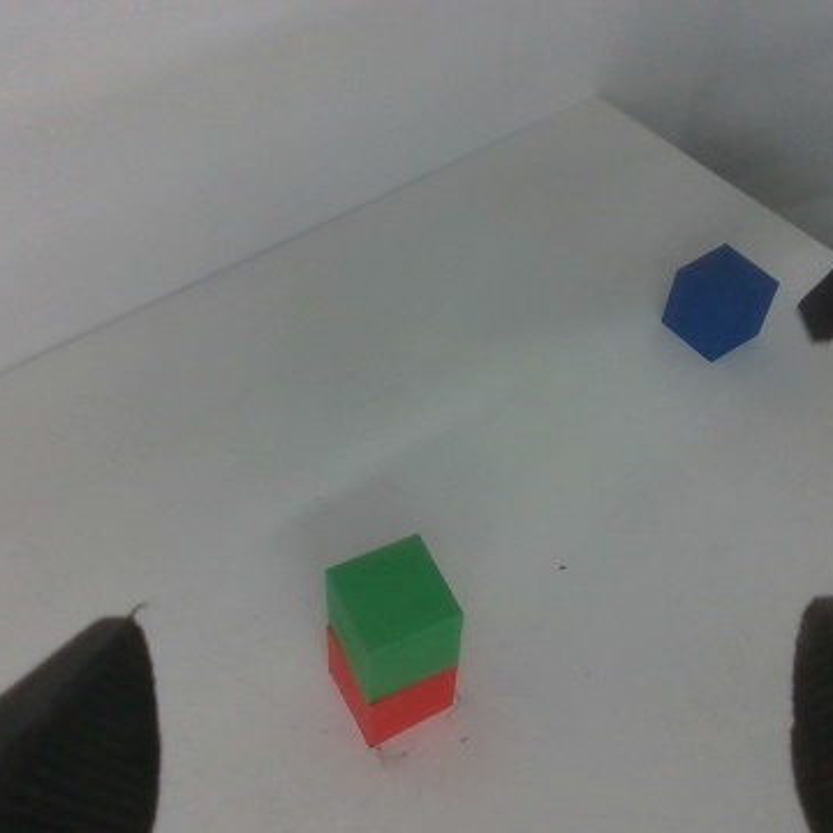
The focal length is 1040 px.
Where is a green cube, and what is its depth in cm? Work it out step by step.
Location: (389, 600)
Edge pixels: (367, 553), (423, 678)
Size in the image = sqrt((423 - 367)^2 + (678 - 553)^2) = 137 px
Actual size: about 6.8 cm
Depth = focal length * actual size / size in the image = 1040 * 6.8 / 137 = 51.6 cm
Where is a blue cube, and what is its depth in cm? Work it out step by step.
Location: (720, 299)
Edge pixels: (685, 341), (750, 263)
Size in the image = sqrt((750 - 685)^2 + (341 - 263)^2) = 102 px
Actual size: about 6.8 cm
Depth = focal length * actual size / size in the image = 1040 * 6.8 / 102 = 69.3 cm
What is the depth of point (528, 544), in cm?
63.0
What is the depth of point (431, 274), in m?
0.775
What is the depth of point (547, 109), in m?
0.896
